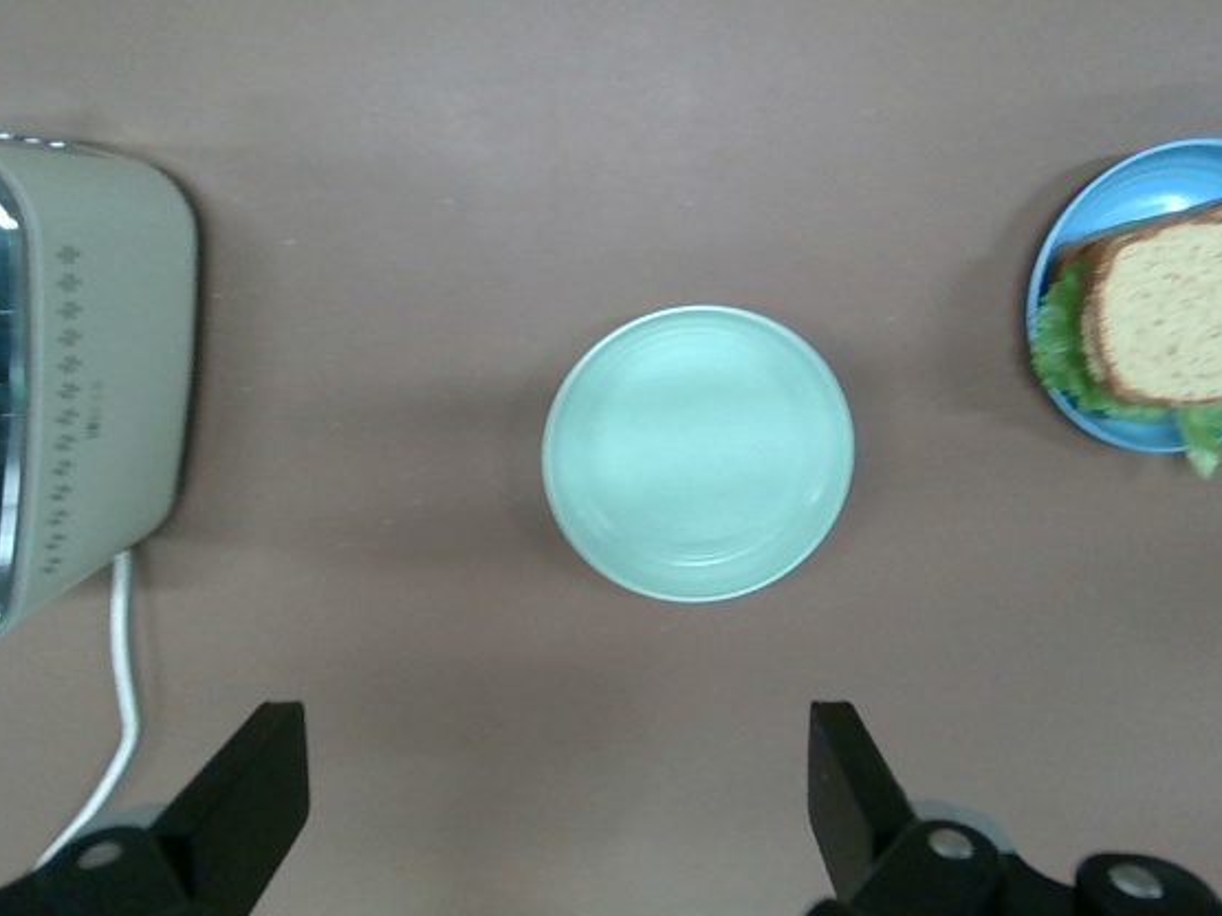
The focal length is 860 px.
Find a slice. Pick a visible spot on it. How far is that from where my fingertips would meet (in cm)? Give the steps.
Where the fingertips would meet: pixel (561, 719), depth ≈ 16.4 cm
Slice: pixel (1196, 298), depth ≈ 50.1 cm
Forward = object depth - fingertip depth = 50.1 - 16.4 = 33.7 cm
Right of the fingertips ≈ 35.5 cm
Down from the fingertips ≈ -12.1 cm
Total distance = sqrt(forward^2 + right^2 + down^2) = sqrt(33.7^2 + 35.5^2 + (-12.1)^2) = 50.4 cm
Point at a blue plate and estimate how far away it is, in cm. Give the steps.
Position in the image: (699, 432)
Edge pixels: (542, 453), (853, 453)
Size in pixels = 853 - 542 = 311 px
Physical size ≈ 20.3 cm
Distance from the camera = focal length * physical size / size in pixels = 860 * 20.3 / 311 = 56.1 cm
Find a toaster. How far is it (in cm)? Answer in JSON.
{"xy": [47, 249], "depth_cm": 38.3}
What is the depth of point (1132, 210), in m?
0.547
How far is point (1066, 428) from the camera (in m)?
0.579
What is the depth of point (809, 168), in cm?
54.2
